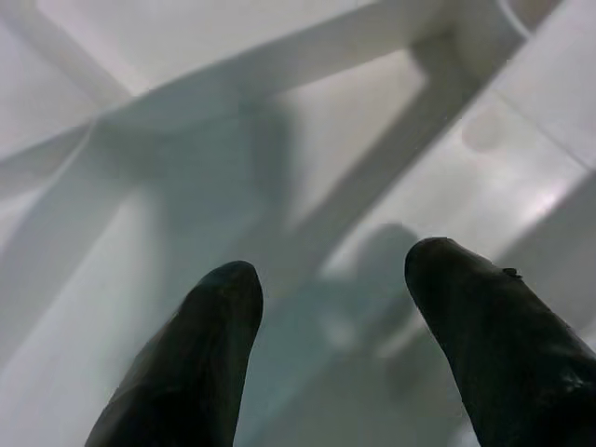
Estimate the distance from the camera to the spot at (x=518, y=304). (in mm) Roughly is fine.
67mm
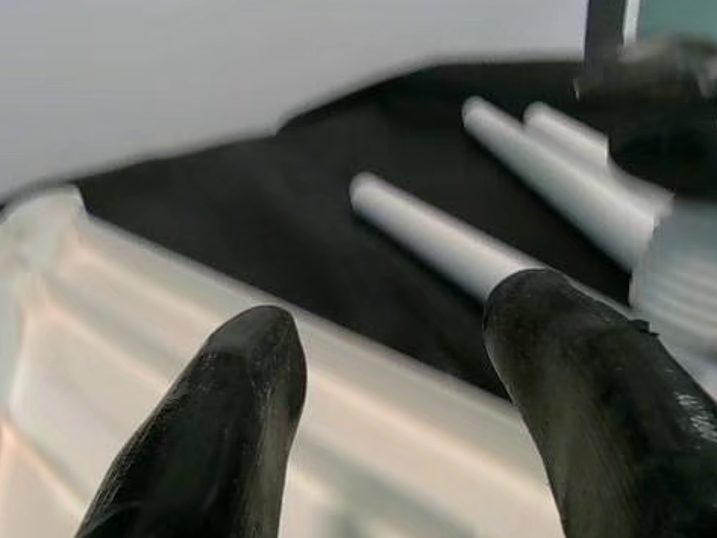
Estimate the distance from the camera to the spot at (x=405, y=305). (in mm) Roughly is fine.
321mm
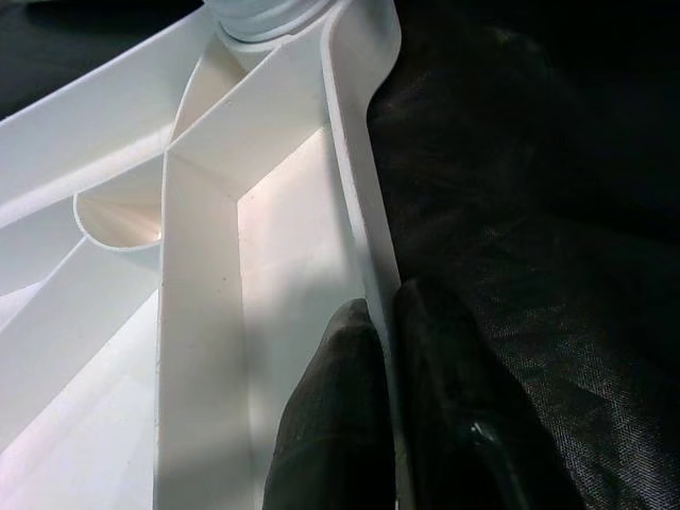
Estimate the distance from the camera to the spot at (x=146, y=49). (in mm) Roughly is fine.
158mm
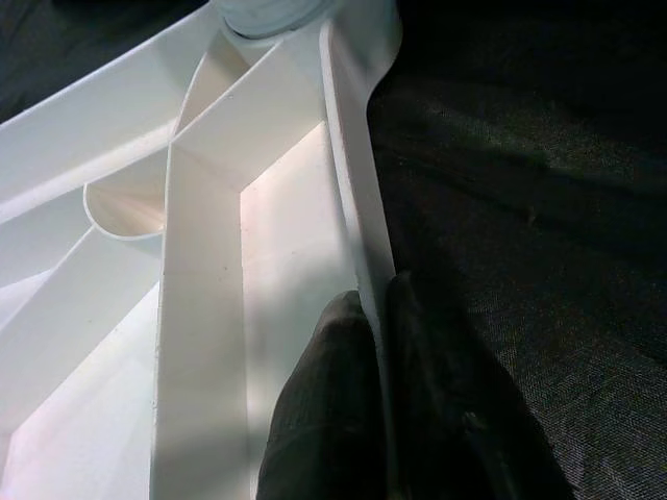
Estimate the distance from the camera to the spot at (x=240, y=92). (in mm) Roughly is fine.
134mm
